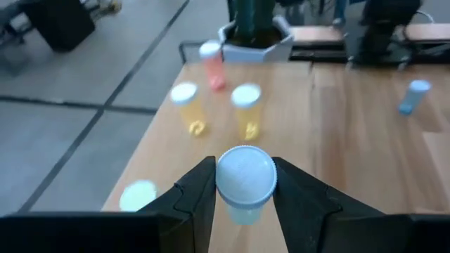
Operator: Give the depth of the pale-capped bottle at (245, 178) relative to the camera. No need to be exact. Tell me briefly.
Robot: The pale-capped bottle at (245, 178) sits 0.09 meters from the camera.
